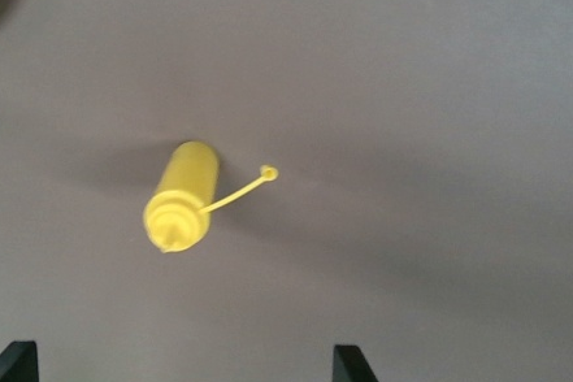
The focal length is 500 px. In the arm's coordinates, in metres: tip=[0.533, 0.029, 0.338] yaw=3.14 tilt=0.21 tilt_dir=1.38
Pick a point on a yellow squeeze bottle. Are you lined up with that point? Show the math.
Yellow squeeze bottle: at (179, 199)
Going straight down, the gripper lands at: (222, 122)
Error right in the image: about -0.027 m
Error up in the image: about -0.027 m
Image right, in the arm's axes = (cos(yaw), sin(yaw)) = (cos(3.14), sin(3.14)) = (-1.000, 0.002)
Image up, in the arm's axes = (-sin(yaw), cos(yaw)) = (-0.002, -1.000)
Move = error right * image right + error up * image up = -0.027 * (-1.000, 0.002) + (-0.027) * (-0.002, -1.000) = (0.027, 0.027) m
Goal = tip + move = (0.533, 0.029) + (0.027, 0.027) = (0.560, 0.056) m
Distance to move = sqrt(0.027^2 + 0.027^2) = 0.038 m
Lined up (within 0.02 m)? 0.038 >= 0.02, so no
